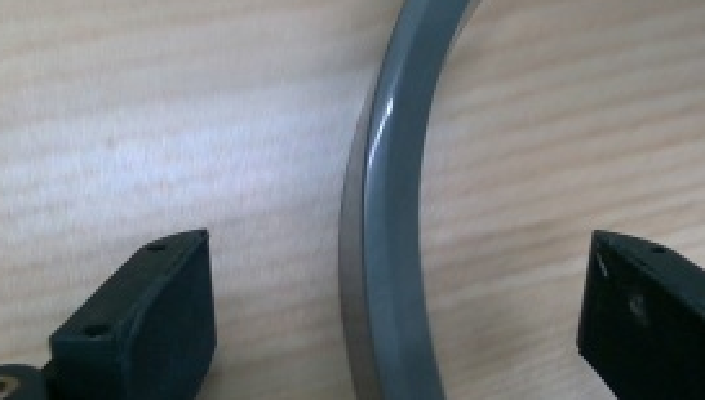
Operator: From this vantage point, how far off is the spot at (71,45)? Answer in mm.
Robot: about 125mm
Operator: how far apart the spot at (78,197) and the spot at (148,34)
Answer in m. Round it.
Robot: about 0.04m
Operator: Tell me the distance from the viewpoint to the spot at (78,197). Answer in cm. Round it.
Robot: about 11cm
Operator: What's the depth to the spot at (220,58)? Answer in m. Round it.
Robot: about 0.13m
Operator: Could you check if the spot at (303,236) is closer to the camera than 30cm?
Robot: yes
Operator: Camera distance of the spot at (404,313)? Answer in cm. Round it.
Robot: about 8cm
